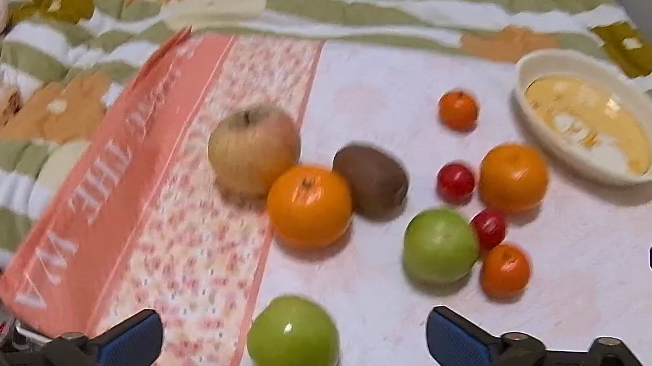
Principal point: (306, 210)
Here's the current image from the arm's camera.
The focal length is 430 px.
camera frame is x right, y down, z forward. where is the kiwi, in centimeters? 6.0, -2.8, 30.5
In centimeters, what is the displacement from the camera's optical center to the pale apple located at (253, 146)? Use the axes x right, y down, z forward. -2.9, -5.1, 30.2
